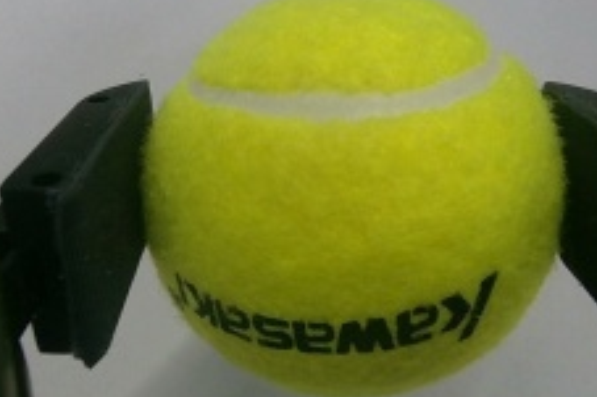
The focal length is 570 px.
[request] In the real world, how wide is the tennis ball?
[reply] Something like 6.7 centimetres.
